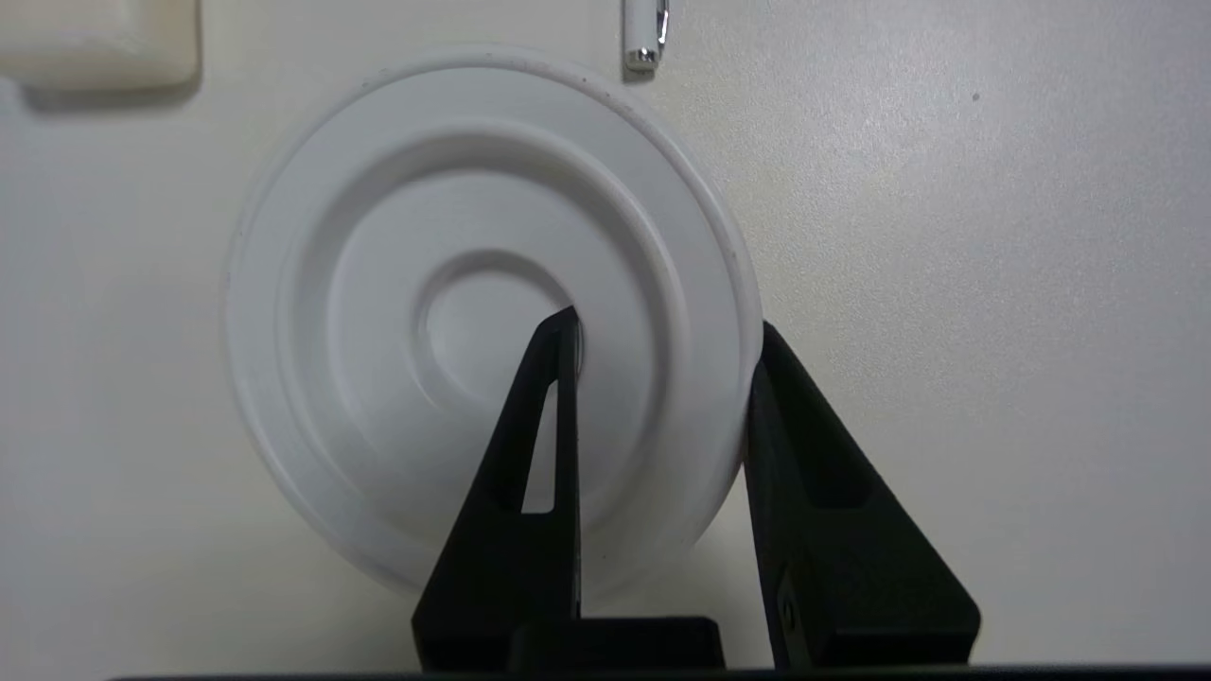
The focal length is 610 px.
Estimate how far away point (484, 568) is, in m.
0.09
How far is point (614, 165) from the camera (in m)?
0.14
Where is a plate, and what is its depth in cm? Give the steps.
Position in the image: (485, 197)
Edge pixels: (227, 304), (760, 332)
Span in pixels = √((760 - 227)² + (332 - 304)²) = 534 px
Actual span ≈ 13.8 cm
Distance = focal length × actual span / span in pixels = 610 × 13.8 / 534 = 15.8 cm
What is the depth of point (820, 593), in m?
0.09
